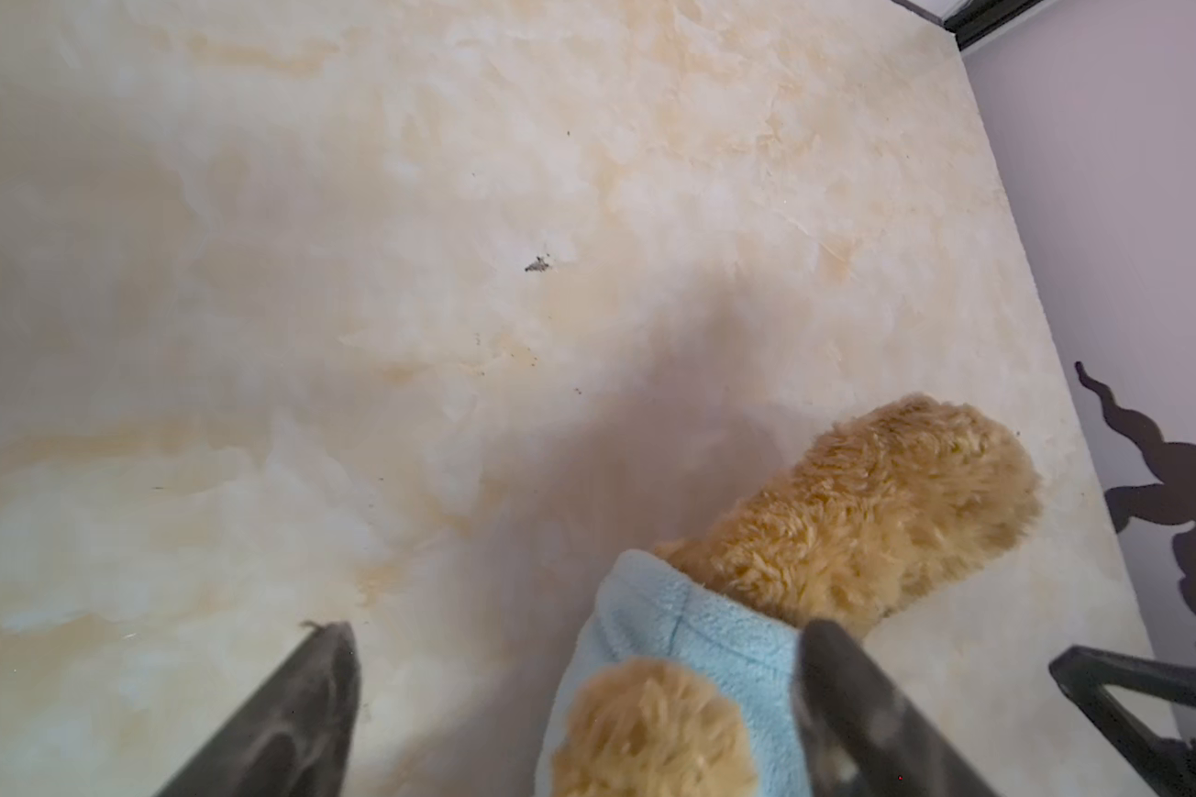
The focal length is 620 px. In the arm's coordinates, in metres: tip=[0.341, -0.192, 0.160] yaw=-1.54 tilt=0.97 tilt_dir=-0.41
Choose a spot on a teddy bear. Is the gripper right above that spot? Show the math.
Teddy bear: pixel (672, 788)
Going straight down, the gripper lands at: (338, 618)
Gap right in the image ≈ 0.054 m
Gap up in the image ≈ -0.032 m
Image right, in the arm's axes = (cos(yaw), sin(yaw)) = (cos(-1.54), sin(-1.54)) = (0.031, -1.000)
Image up, in the arm's axes = (-sin(yaw), cos(yaw)) = (1.000, 0.031)
Move = gap right × image right + gap up × image up = 0.054 × (0.031, -1.000) + (-0.032) × (1.000, 0.031) = (-0.030, -0.055) m
Goal = tip + move = (0.341, -0.192) + (-0.030, -0.055) = (0.311, -0.247) m
Length of the move = √((-0.030)² + (-0.055)²) = 0.063 m
Lined up (within 0.02 m)? 0.063 ≥ 0.02, so no
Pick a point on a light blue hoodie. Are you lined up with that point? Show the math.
Light blue hoodie: pixel (660, 616)
Going straight down, the gripper lands at: (338, 618)
Gap right in the image ≈ 0.079 m
Gap up in the image ≈ 0.001 m
Image right, in the arm's axes = (cos(yaw), sin(yaw)) = (cos(-1.54), sin(-1.54)) = (0.031, -1.000)
Image up, in the arm's axes = (-sin(yaw), cos(yaw)) = (1.000, 0.031)
Move = gap right × image right + gap up × image up = 0.079 × (0.031, -1.000) + 0.001 × (1.000, 0.031) = (0.003, -0.079) m
Goal = tip + move = (0.341, -0.192) + (0.003, -0.079) = (0.344, -0.271) m
Length of the move = √(0.003² + (-0.079)²) = 0.079 m
Lined up (within 0.02 m)? 0.079 ≥ 0.02, so no
